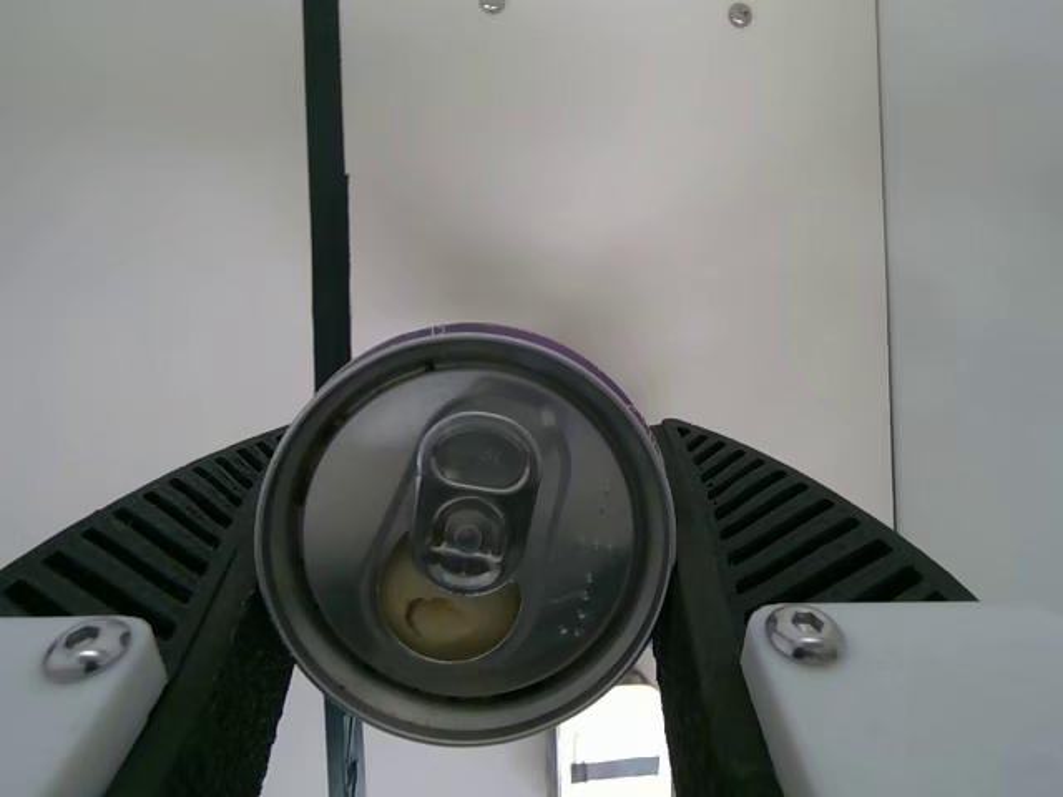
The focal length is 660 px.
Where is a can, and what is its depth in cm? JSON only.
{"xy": [467, 518], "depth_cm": 8.2}
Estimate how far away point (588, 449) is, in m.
0.09
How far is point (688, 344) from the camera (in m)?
0.36
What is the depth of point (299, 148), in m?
0.33
